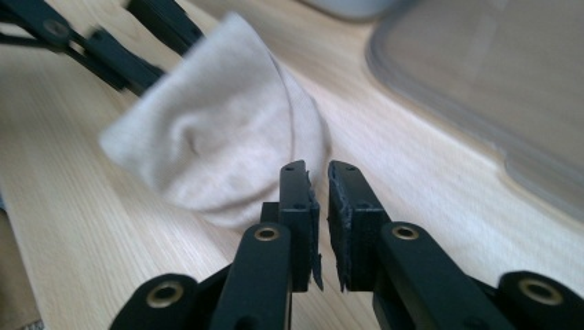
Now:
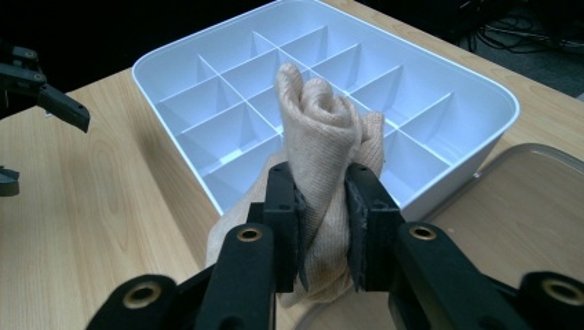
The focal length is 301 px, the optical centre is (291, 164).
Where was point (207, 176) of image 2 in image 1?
out of view
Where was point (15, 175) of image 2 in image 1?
out of view
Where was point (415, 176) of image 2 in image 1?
out of view
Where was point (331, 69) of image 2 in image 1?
out of view
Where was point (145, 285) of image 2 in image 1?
on the gripper
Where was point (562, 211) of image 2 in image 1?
out of view
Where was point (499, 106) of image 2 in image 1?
out of view
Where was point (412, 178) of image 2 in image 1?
out of view
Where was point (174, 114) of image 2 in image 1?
out of view
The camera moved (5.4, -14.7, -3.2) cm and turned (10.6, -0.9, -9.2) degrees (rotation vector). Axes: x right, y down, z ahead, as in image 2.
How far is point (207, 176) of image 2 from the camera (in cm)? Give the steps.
Same point in image 1: out of view, so can't triangulate
Depth by eye ≈ 24.4 cm
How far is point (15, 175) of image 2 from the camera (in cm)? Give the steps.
Same point in image 1: out of view, so can't triangulate
Depth by eye ≈ 19.8 cm
